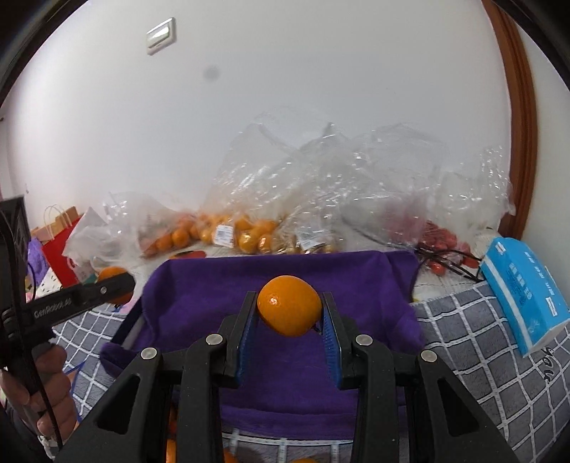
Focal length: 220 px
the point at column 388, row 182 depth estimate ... 0.23 metres
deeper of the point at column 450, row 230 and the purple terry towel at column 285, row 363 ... the point at column 450, row 230
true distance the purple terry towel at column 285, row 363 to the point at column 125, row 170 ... 0.61 metres
